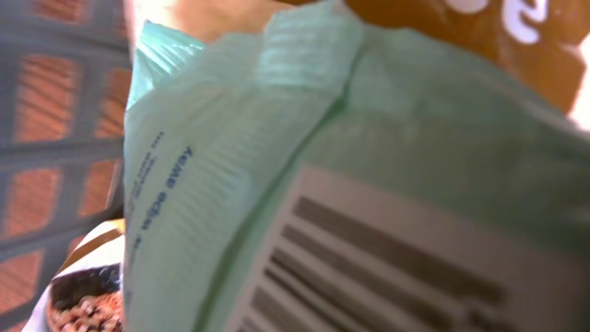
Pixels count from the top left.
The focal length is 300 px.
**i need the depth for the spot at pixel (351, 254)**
Around 0.05 meters.

